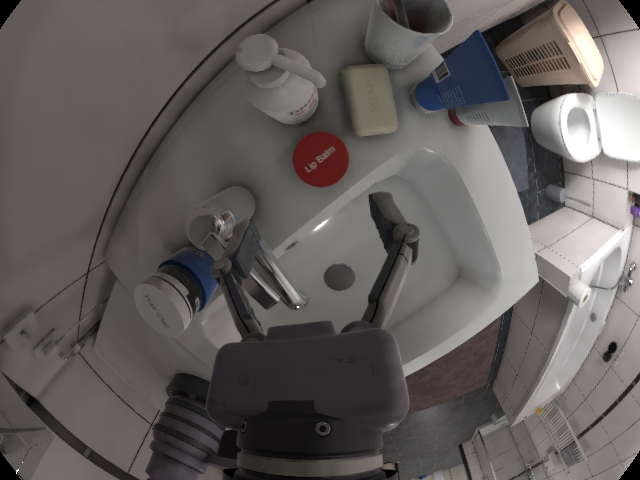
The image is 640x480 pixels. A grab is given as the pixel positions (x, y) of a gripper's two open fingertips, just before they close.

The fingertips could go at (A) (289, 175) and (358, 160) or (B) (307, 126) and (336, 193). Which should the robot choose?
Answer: A

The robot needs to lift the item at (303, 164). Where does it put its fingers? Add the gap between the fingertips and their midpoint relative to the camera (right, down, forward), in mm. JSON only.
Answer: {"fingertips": [[284, 165], [359, 154]], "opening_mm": 85, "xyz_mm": [2, -89, 244]}

